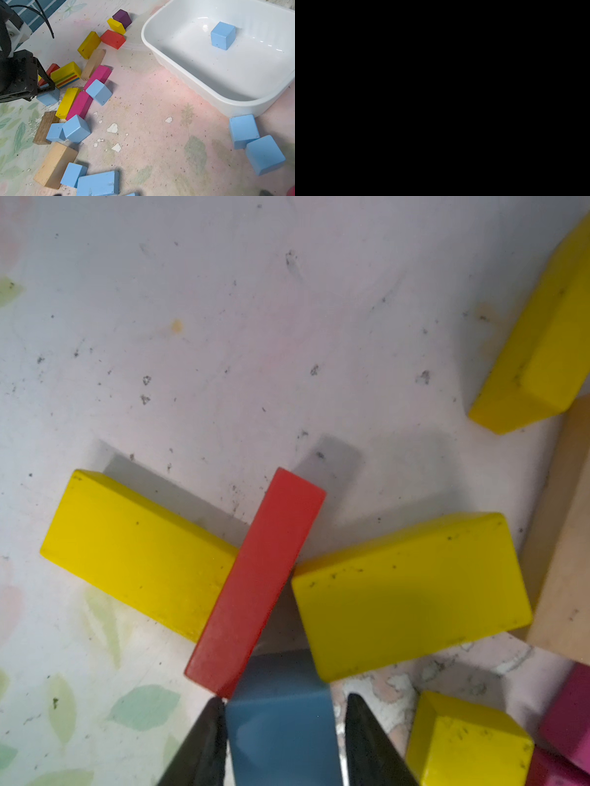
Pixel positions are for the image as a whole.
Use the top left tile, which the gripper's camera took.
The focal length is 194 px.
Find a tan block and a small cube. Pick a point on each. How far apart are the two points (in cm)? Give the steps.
Tan block: pixel (55, 164), depth ≈ 30.3 cm
Small cube: pixel (73, 173), depth ≈ 30.1 cm
Offset in the image plane ≈ 3.1 cm
Depth offset = 30.3 − 30.1 = 0.2 cm
Straight-line distance = √(offset in the image plane² + depth offset²) = √(3.1² + 0.2²) = 3.1 cm
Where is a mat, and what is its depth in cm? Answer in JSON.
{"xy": [175, 149], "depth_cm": 28.6}
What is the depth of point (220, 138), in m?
0.275
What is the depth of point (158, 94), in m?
0.348
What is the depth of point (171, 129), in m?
0.305
